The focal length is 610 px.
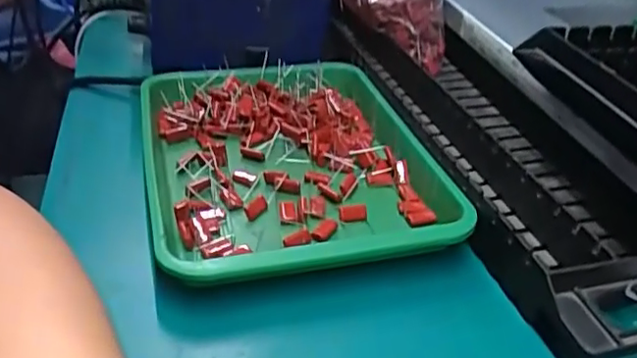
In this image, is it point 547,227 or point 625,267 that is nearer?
point 625,267

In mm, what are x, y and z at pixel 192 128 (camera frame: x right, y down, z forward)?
(-84, -34, 403)

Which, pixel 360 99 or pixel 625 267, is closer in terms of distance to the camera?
pixel 625 267

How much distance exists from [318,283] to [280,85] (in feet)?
0.614

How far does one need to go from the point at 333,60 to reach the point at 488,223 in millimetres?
223

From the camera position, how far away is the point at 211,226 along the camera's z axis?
325 millimetres

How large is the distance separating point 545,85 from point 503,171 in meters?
0.067

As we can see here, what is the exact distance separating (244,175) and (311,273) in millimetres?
86

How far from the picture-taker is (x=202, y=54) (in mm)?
545

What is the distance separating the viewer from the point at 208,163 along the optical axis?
362 millimetres

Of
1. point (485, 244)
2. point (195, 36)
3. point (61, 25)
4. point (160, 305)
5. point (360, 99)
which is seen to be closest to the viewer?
point (160, 305)

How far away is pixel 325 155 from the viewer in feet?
1.264

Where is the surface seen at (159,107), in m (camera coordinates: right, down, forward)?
(-0.109, -0.049, 0.412)

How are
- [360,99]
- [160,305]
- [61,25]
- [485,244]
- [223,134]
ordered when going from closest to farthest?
[160,305], [485,244], [223,134], [360,99], [61,25]

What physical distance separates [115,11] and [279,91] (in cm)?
20.9

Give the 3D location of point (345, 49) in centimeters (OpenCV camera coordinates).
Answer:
(2.2, -10.4, 48.7)

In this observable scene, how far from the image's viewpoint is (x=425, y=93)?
452 mm

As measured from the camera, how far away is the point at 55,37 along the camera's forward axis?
0.905m

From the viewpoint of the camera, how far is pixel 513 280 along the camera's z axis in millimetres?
293

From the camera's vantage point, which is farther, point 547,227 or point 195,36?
point 195,36

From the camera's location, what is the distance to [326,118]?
0.418 metres

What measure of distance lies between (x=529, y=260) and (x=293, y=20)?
0.994ft

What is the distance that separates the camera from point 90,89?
1.516ft
